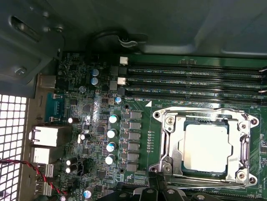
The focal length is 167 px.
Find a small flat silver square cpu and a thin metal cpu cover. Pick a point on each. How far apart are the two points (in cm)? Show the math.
Small flat silver square cpu: pixel (207, 145), depth ~ 15.5 cm
Thin metal cpu cover: pixel (165, 144), depth ~ 16.4 cm
Difference across the image ~ 3.9 cm
Depth difference = 16.4 - 15.5 = 0.9 cm
Total distance = sqrt(difference across the image**2 + depth difference**2) = sqrt(3.9**2 + 0.9**2) = 4.0 cm
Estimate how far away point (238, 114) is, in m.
0.16
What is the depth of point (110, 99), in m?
0.18
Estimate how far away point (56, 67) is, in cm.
18.0
